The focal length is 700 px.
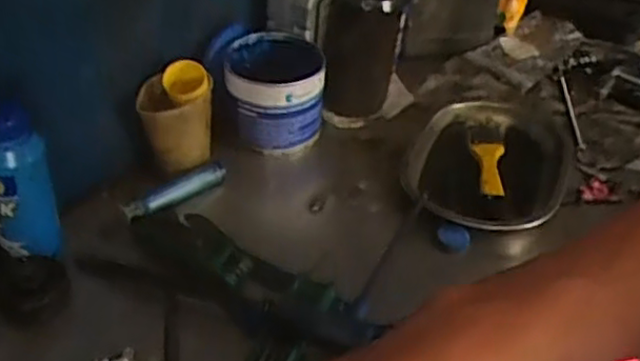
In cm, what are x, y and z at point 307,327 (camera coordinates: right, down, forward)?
(-0.9, 10.9, 52.0)

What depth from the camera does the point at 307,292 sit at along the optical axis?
0.56 m

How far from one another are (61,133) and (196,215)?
13.9cm

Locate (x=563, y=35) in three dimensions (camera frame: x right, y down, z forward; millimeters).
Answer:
(327, -195, 943)

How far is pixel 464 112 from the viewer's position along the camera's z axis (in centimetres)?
79.5

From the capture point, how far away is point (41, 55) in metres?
0.58

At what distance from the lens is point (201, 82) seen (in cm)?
66.6

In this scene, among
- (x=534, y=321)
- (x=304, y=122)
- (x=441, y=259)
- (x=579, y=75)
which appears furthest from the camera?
(x=579, y=75)

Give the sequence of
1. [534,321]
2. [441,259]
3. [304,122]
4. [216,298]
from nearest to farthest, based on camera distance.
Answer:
[534,321]
[216,298]
[441,259]
[304,122]

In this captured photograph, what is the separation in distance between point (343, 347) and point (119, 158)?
0.990ft

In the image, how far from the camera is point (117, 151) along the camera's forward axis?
66.9 cm

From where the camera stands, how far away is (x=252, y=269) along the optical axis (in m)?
0.60

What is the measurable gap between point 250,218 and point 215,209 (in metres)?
0.03

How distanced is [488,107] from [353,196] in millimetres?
221

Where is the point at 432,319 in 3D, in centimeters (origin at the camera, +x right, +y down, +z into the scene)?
(4.9, 6.0, 30.4)

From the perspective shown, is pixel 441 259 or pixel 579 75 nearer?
pixel 441 259

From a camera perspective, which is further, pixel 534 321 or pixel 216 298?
pixel 216 298

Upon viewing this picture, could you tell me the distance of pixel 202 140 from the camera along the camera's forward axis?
0.68 m

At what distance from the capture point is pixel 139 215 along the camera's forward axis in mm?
630

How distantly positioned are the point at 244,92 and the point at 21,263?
258mm

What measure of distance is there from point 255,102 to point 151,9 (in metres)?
0.13

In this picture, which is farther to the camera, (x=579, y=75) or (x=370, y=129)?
(x=579, y=75)

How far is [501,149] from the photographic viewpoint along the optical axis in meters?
0.75
